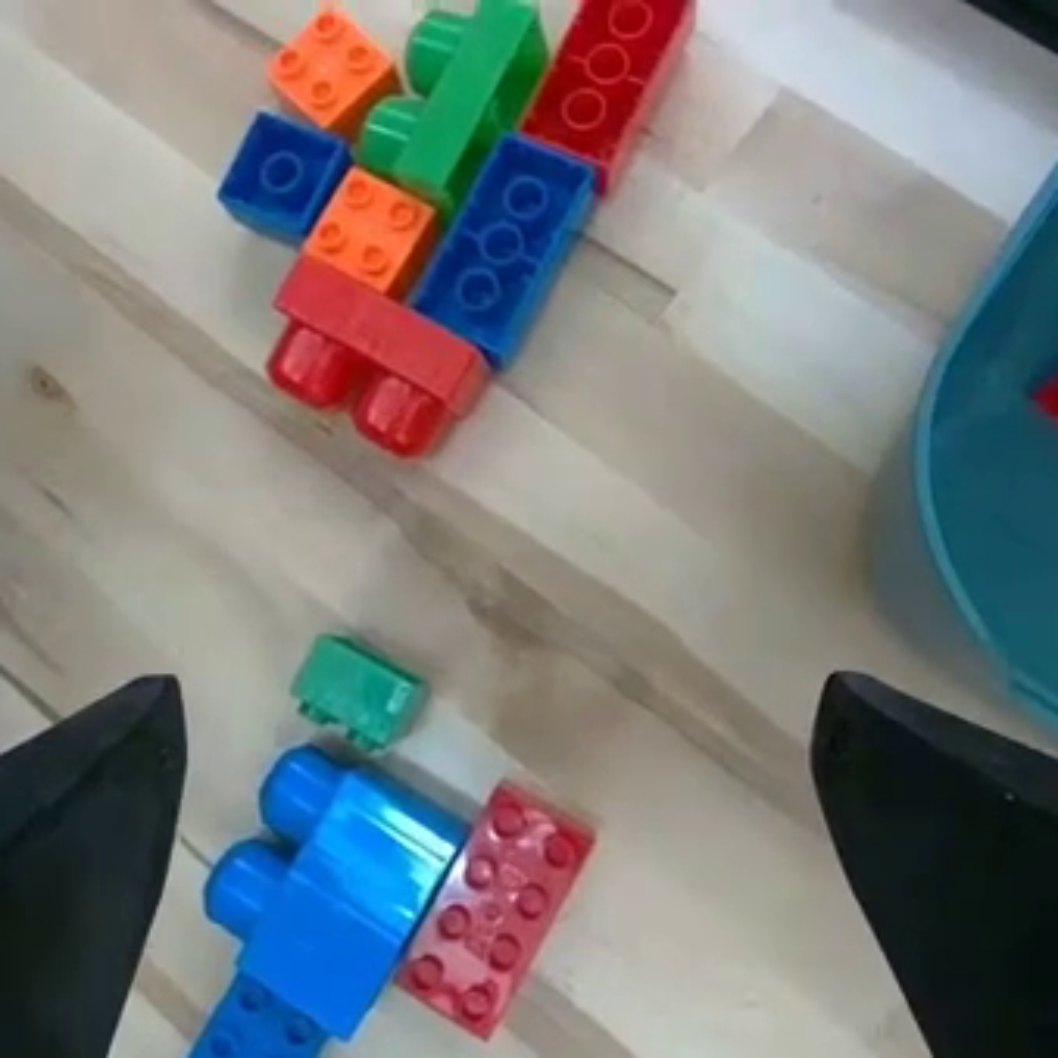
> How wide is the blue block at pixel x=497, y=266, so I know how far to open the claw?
1.4 inches
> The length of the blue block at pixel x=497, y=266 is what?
2.4 inches
